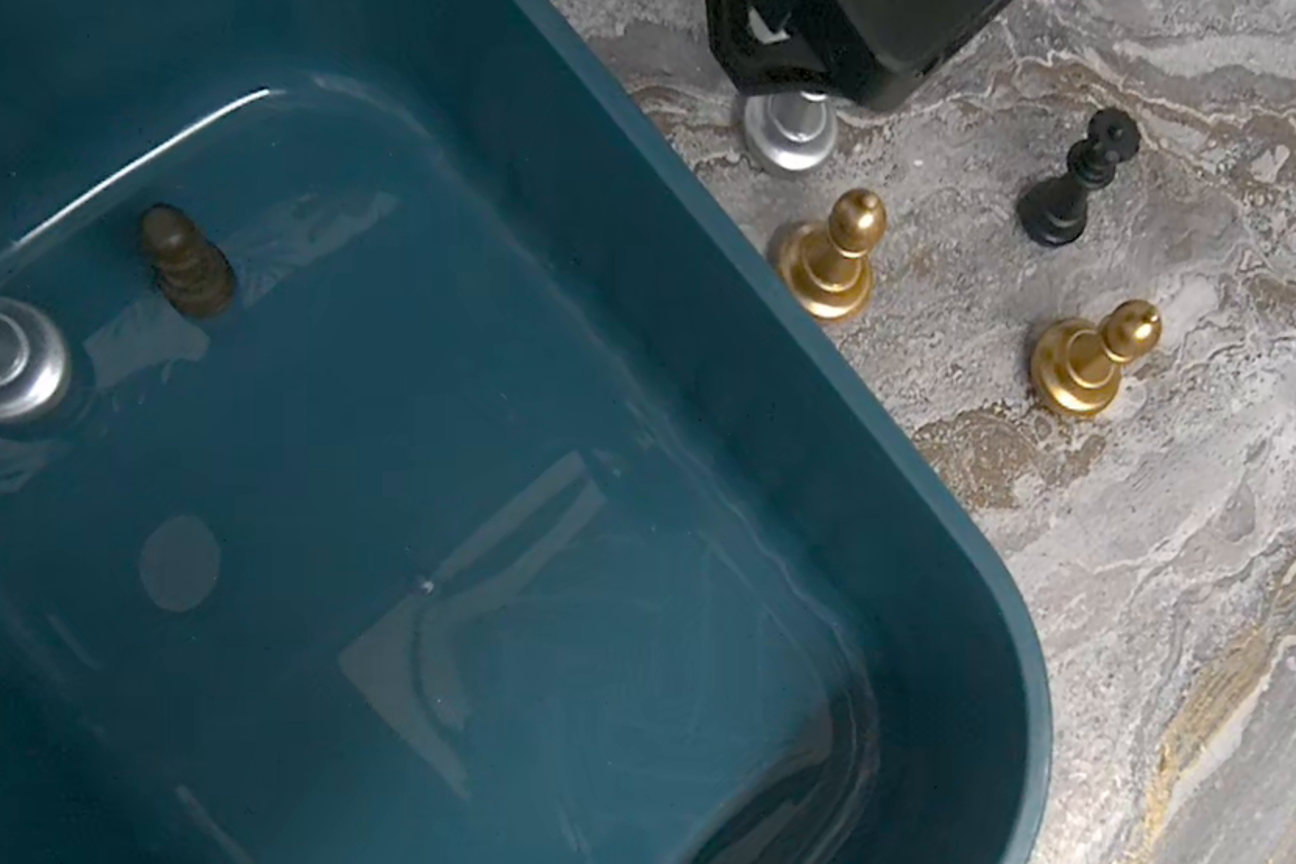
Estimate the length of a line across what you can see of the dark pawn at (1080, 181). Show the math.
Real size ~ 3.9 cm
Edges: (1032, 236), (1134, 122)
Size in the image = sqrt((1134 - 1032)**2 + (236 - 122)**2) = 153 px
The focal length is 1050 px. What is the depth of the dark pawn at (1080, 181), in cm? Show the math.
Distance from the camera = focal length * real size / size in the image = 1050 * 3.9 / 153 = 26.8 cm
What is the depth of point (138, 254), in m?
0.227
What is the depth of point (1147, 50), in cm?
30.7
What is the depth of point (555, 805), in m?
0.234
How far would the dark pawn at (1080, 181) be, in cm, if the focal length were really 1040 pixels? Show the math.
Distance from the camera = focal length * real size / size in the image = 1040 * 3.9 / 153 = 26.5 cm
